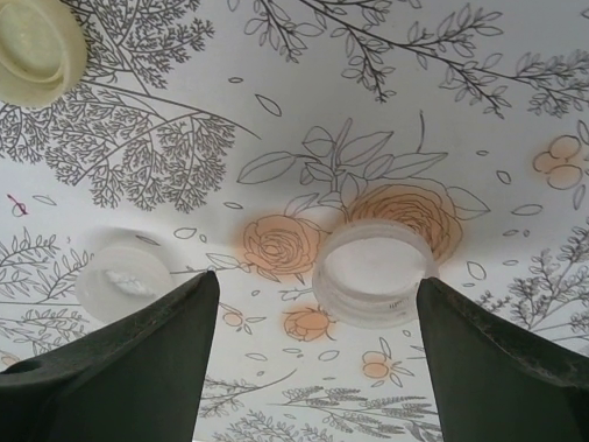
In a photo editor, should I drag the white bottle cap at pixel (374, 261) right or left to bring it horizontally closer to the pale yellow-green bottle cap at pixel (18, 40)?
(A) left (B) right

A

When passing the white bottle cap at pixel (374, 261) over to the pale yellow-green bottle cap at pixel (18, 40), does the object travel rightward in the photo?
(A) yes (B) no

B

